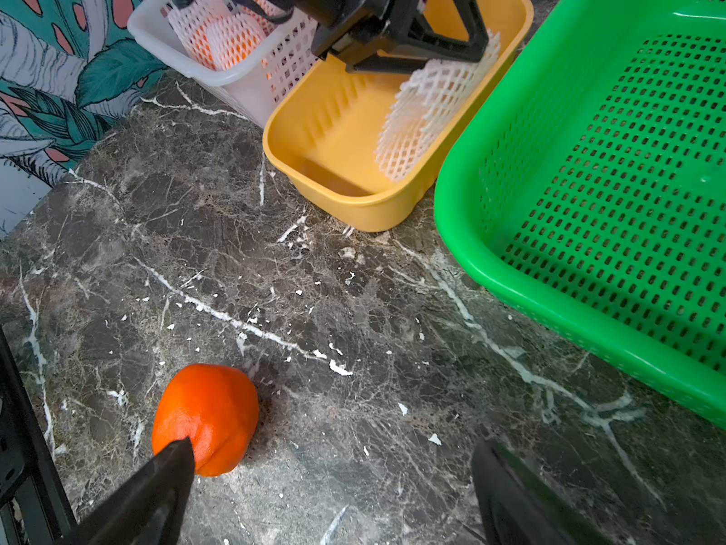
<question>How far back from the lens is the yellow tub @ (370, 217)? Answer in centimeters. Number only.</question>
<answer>25.9</answer>
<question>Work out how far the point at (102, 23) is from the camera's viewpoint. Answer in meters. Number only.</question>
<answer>0.450</answer>
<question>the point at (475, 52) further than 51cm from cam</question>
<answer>No.</answer>
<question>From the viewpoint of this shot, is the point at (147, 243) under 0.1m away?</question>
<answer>No.</answer>
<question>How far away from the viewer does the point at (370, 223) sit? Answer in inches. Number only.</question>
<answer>10.7</answer>
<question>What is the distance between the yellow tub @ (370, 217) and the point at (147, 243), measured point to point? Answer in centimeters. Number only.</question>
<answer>29.1</answer>
